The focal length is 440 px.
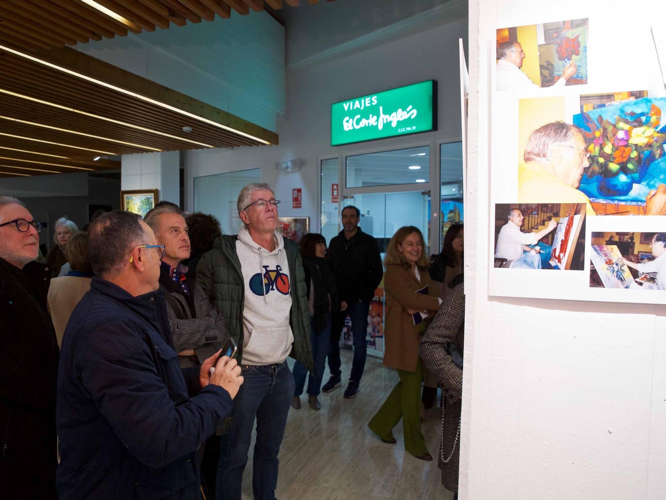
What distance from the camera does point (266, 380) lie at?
2.15 meters

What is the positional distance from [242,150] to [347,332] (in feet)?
13.0

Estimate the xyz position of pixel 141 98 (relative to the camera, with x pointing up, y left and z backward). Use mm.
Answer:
(1791, 2269, -5147)

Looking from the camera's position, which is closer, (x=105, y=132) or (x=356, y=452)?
(x=356, y=452)

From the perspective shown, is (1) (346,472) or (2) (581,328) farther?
(1) (346,472)

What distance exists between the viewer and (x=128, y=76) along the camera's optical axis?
489 cm

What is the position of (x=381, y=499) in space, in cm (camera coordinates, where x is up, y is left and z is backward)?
(-146, -28, -260)

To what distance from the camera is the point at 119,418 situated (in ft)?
3.47

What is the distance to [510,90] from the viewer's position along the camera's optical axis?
95 centimetres

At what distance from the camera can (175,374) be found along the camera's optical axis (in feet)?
4.24

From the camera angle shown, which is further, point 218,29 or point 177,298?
point 218,29

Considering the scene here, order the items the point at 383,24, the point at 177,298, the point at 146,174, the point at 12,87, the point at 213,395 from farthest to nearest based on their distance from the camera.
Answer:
the point at 146,174 > the point at 383,24 > the point at 12,87 > the point at 177,298 > the point at 213,395

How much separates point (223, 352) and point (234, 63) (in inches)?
219

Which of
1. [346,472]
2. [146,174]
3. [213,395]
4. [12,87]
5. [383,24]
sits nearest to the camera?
[213,395]

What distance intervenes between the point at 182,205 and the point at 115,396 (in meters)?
9.20

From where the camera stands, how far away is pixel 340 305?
13.9 ft

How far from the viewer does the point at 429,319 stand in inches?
128

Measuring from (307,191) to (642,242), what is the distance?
20.9ft

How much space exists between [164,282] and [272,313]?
1.85ft

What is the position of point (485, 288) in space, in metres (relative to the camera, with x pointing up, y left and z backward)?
(-0.09, -0.34, -1.00)

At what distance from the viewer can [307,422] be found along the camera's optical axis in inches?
144

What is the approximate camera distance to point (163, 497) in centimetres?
122

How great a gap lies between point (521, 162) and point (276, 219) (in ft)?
5.04
